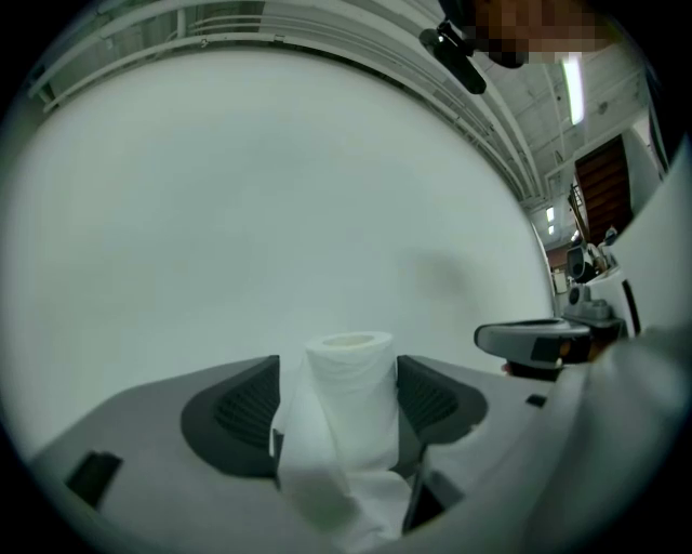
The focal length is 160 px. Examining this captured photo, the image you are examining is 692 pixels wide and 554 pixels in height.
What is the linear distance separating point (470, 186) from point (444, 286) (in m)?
0.576

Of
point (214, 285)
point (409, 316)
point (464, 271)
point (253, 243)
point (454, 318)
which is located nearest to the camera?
point (214, 285)

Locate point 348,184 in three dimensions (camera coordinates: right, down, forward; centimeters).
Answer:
(0.4, -14.4, 23.2)

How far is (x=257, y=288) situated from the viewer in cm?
14.9

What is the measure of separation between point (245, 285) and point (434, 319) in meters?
0.259

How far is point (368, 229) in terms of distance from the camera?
0.223m

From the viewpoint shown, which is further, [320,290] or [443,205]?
[443,205]

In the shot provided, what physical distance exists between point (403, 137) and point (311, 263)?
0.498 m

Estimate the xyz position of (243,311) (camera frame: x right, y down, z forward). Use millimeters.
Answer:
(-97, 32, 139)

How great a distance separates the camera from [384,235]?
0.765 feet

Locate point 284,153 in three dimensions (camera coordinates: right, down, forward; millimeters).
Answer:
(-91, -186, 201)

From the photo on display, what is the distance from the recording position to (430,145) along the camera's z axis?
47.2 centimetres

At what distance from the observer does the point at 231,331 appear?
130 mm

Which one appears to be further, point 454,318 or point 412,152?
point 412,152

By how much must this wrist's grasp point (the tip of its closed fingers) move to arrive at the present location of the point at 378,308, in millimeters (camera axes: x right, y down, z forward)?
(33, -14, 88)

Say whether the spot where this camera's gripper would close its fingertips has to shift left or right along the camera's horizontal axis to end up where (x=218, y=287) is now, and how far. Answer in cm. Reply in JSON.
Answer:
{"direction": "left", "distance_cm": 13.0}

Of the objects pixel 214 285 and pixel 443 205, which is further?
pixel 443 205

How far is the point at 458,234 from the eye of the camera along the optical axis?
34.2cm

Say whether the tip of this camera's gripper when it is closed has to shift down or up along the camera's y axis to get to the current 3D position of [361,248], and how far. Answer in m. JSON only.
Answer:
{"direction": "up", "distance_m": 0.091}

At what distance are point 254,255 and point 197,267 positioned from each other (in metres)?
0.060

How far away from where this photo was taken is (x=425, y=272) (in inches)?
9.89

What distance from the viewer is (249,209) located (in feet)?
0.535

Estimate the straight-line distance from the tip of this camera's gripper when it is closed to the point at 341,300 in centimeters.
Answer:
7.8

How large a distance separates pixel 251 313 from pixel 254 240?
76 millimetres

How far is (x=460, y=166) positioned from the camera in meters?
0.554

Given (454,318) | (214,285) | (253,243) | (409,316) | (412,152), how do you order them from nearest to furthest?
1. (214,285)
2. (253,243)
3. (409,316)
4. (454,318)
5. (412,152)

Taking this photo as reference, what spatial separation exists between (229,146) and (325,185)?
15.8 centimetres
